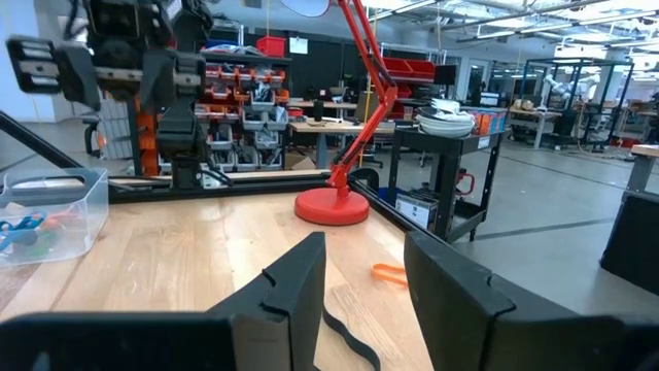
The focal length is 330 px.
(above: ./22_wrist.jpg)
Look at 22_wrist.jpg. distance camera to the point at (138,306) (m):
0.36
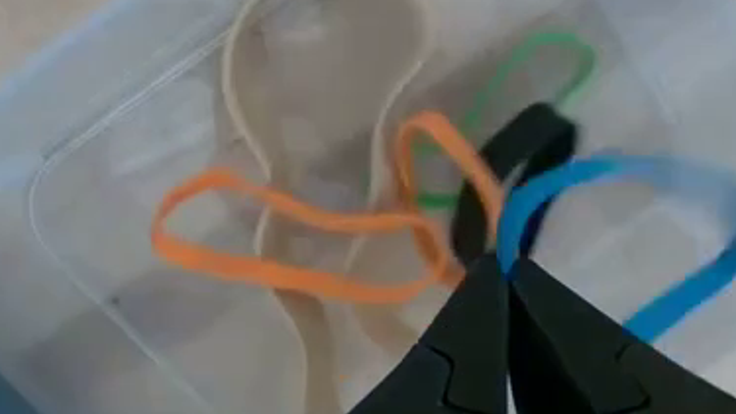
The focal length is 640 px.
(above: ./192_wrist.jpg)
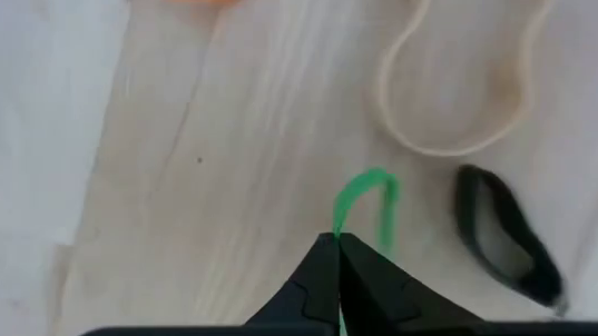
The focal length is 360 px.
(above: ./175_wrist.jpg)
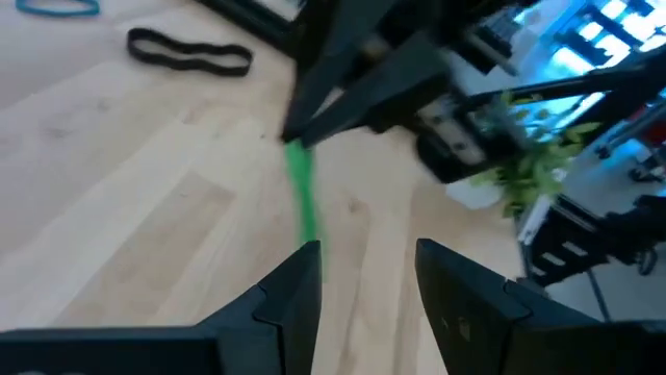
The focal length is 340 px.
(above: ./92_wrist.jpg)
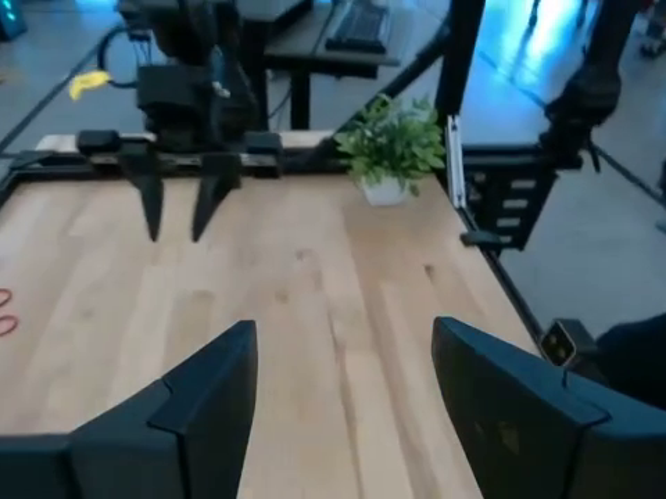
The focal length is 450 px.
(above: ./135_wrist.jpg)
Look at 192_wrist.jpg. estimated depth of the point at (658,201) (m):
0.20
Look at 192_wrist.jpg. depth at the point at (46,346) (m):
0.21
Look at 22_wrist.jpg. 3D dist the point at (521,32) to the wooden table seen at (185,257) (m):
6.52
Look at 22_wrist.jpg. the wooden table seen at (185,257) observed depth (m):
0.47
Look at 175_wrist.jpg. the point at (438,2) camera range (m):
0.13
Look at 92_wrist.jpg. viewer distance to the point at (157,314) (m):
0.23
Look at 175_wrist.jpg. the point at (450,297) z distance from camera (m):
0.14
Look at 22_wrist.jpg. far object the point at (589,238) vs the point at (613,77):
point at (613,77)
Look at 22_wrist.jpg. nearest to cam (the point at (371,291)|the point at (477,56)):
point at (371,291)
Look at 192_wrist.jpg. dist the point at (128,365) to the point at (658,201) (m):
0.18
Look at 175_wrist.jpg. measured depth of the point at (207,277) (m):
0.13
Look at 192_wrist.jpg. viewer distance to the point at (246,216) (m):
0.19
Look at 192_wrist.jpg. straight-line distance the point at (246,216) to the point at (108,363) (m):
0.07
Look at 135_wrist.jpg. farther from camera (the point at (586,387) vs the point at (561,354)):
point at (561,354)
